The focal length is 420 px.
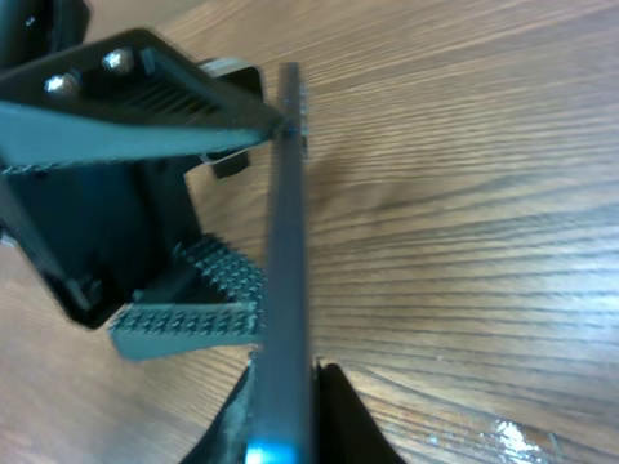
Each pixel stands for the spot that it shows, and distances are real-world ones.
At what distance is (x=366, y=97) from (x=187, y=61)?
209 millimetres

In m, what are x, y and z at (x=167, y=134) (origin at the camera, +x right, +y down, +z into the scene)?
(-0.036, -0.025, 0.106)

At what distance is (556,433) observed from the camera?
0.193m

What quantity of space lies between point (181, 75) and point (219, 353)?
0.253 meters

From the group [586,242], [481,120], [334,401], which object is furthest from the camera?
[481,120]

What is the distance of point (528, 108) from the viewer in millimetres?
241

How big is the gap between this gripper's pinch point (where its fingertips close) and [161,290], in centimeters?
10.5

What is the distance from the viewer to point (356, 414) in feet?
0.226

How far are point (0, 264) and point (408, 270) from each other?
2.320 ft

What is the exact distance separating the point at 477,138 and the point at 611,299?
11.3 centimetres

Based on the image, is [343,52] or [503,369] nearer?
[503,369]

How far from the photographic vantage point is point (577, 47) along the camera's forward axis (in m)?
0.234

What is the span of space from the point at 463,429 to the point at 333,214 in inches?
6.19

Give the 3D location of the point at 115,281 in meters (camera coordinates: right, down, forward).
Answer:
(-0.080, 0.020, 0.171)

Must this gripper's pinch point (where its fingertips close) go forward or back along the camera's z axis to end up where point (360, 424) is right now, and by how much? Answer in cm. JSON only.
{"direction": "back", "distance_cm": 2.9}

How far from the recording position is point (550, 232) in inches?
8.54

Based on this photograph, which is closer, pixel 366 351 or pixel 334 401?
pixel 334 401

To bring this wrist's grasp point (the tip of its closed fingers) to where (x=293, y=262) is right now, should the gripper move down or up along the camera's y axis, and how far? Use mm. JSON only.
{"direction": "up", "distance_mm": 28}

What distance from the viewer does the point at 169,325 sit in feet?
0.533

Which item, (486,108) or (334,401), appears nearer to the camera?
(334,401)

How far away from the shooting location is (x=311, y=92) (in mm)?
353

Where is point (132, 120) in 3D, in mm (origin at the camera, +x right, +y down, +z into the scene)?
(-46, -29, 107)

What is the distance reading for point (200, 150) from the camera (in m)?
0.108

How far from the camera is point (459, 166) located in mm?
256

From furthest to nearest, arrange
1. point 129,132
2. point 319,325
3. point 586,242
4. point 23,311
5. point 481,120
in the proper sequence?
1. point 23,311
2. point 319,325
3. point 481,120
4. point 586,242
5. point 129,132

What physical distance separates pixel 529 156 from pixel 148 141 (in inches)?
8.19

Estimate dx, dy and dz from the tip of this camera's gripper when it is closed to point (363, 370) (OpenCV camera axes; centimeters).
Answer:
(3.4, 5.1, 16.2)
